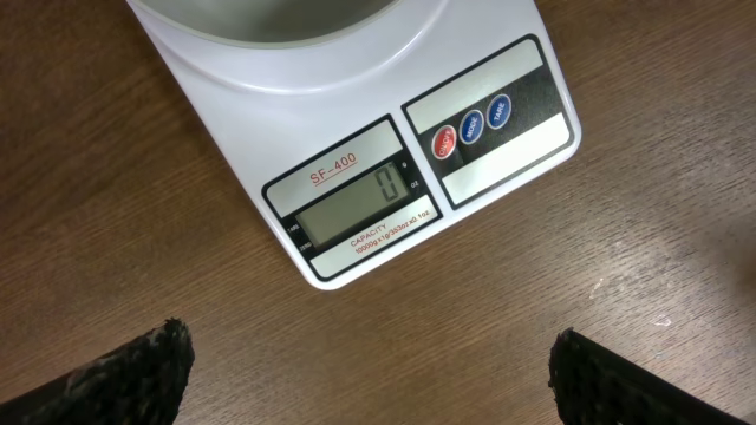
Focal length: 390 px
Prompt: How long would the display @ x=376, y=190 be if I held it up to a ruler, in centimeters?
Response: 5.2

Prompt: Am I right that the display @ x=376, y=190 is wider than 3 cm?
Response: No.

Prompt: What is the distance between the white scale @ x=384, y=106 and the display @ x=376, y=190, measured point to point, in centimeters?
Response: 3.8

Prompt: Estimate the camera's range to the white scale @ x=384, y=106. (in centimeters)
Response: 17.0

Prompt: distance from camera to the display @ x=376, y=190, in centimeters?
Response: 18.0

